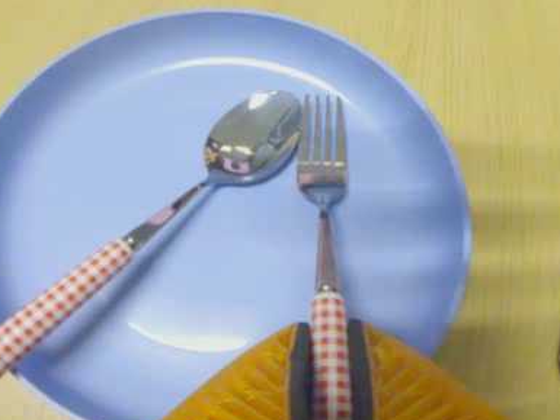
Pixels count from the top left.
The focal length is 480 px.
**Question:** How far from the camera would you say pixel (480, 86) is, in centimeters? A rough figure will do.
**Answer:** From the lens, pixel (480, 86) is about 24 cm away.

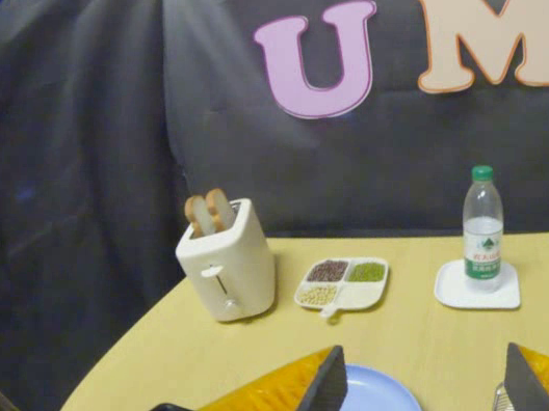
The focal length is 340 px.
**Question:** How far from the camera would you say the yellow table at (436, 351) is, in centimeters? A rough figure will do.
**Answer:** From the lens, the yellow table at (436, 351) is about 38 cm away.

